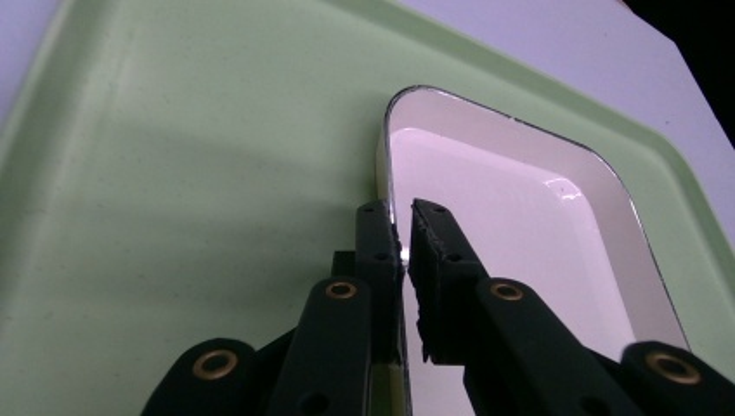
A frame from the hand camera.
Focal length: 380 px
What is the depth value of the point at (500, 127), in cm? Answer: 17.4
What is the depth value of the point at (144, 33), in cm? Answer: 12.0
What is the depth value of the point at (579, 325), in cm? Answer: 16.7
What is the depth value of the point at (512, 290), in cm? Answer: 7.1
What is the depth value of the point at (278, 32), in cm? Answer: 14.8
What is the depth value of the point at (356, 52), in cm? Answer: 16.6
